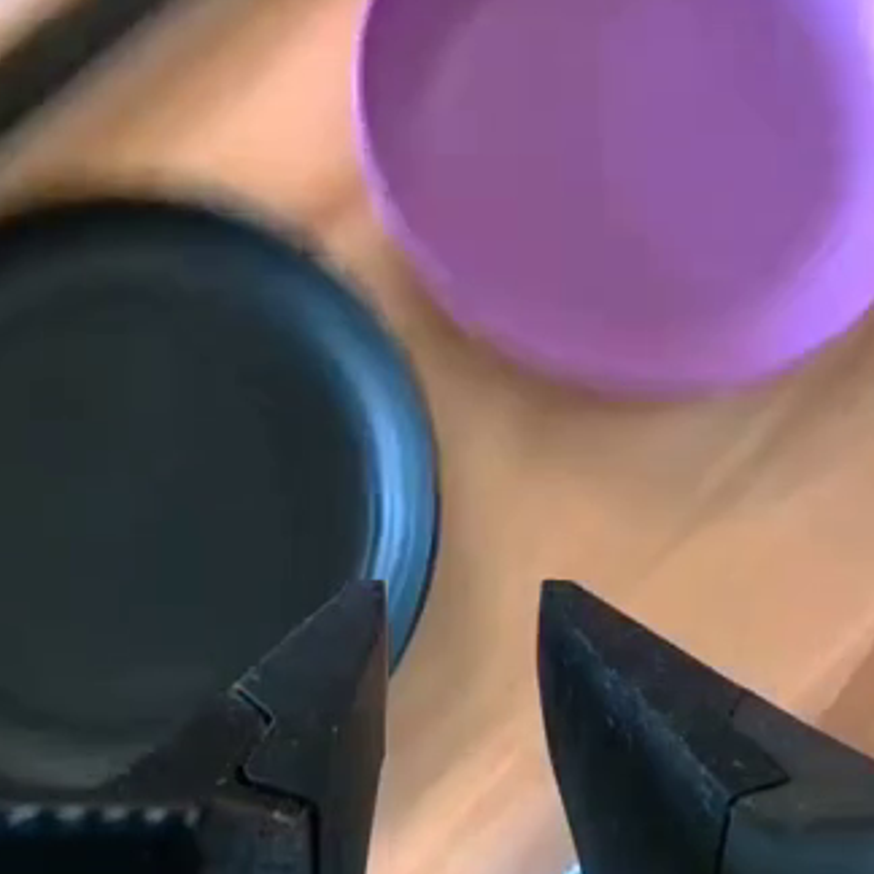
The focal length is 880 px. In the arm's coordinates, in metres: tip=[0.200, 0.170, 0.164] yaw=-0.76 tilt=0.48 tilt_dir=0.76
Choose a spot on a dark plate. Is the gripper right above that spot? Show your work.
Dark plate: pixel (90, 489)
Going straight down, the gripper lands at: (414, 596)
Gap right in the image ≈ -0.105 m
Gap up in the image ≈ 0.034 m
Image right, in the arm's axes = (cos(yaw), sin(yaw)) = (cos(-0.76), sin(-0.76)) = (0.725, -0.689)
Image up, in the arm's axes = (-sin(yaw), cos(yaw)) = (0.689, 0.725)
Move = gap right × image right + gap up × image up = -0.105 × (0.725, -0.689) + 0.034 × (0.689, 0.725) = (-0.053, 0.097) m
New position = tip + move = (0.200, 0.170) + (-0.053, 0.097) = (0.147, 0.267) m
Distance to move = √((-0.053)² + 0.097²) = 0.111 m
Lined up (within 0.02 m)? 0.111 ≥ 0.02, so no
